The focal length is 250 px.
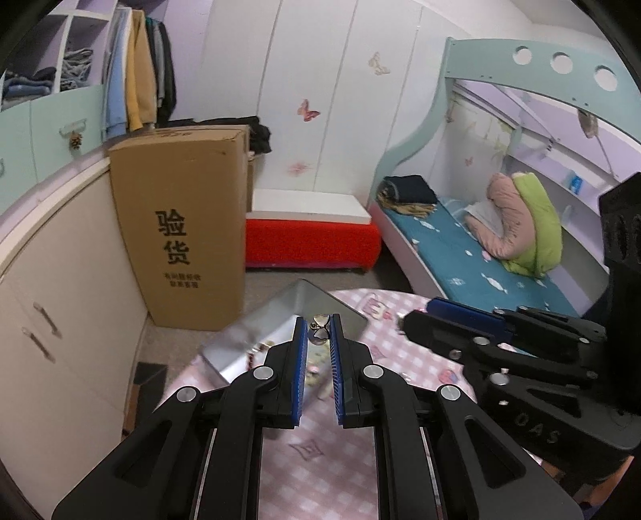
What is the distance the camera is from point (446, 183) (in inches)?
62.55

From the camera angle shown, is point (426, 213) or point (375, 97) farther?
point (426, 213)

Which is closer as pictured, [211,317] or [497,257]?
[211,317]

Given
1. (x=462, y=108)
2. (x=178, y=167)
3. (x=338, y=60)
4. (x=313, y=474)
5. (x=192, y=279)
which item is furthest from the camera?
(x=462, y=108)

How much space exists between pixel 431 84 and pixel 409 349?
1.60 metres

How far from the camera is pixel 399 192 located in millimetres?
1296

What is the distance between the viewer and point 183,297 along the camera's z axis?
0.91 m

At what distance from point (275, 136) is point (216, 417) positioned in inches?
55.66

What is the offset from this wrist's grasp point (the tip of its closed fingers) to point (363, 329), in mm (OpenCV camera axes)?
(48, 28, 108)

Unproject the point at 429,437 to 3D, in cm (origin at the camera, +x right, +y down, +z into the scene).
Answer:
(3.5, 5.2, 5.6)

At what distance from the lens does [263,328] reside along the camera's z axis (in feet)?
0.87

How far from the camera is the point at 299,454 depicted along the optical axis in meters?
0.18

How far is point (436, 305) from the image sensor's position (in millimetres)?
139

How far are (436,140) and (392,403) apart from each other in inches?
69.45

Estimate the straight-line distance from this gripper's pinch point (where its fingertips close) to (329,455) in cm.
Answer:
15.6

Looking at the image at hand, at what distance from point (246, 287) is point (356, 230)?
66.6cm

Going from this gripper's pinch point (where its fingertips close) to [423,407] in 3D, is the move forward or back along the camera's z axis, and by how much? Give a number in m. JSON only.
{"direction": "back", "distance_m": 0.068}

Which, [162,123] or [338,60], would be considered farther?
[338,60]

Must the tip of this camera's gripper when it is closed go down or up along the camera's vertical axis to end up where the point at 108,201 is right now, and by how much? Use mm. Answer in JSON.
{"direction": "up", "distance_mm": 247}

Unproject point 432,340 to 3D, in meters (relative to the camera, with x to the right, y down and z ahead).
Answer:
(0.056, 0.036, 0.107)

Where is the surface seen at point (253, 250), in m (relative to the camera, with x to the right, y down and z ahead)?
(-0.324, -0.085, 1.250)

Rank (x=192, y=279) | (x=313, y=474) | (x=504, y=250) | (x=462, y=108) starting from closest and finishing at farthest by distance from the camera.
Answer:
(x=313, y=474)
(x=192, y=279)
(x=504, y=250)
(x=462, y=108)

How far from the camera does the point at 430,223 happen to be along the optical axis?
1.33m

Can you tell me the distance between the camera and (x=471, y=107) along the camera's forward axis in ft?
3.94

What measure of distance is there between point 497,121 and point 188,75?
2089 millimetres

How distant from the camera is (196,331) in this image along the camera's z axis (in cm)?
103.5

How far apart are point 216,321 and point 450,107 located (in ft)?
6.14
